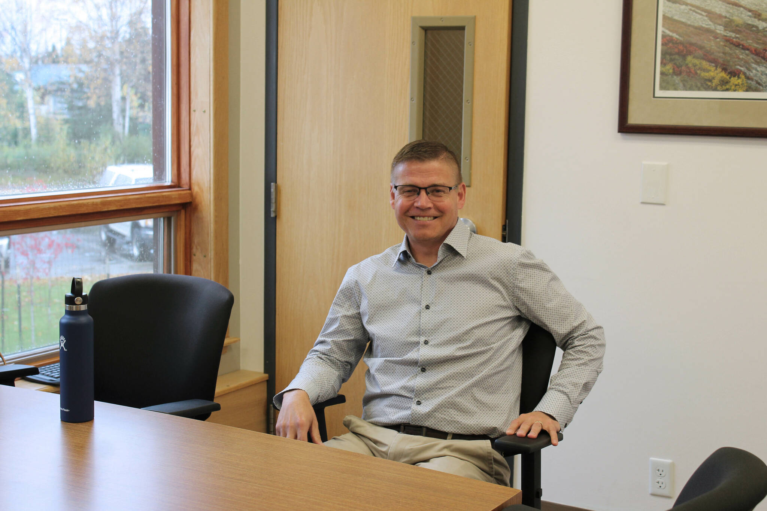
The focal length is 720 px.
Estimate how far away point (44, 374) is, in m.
2.230
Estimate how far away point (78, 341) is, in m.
1.334
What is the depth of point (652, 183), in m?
2.336
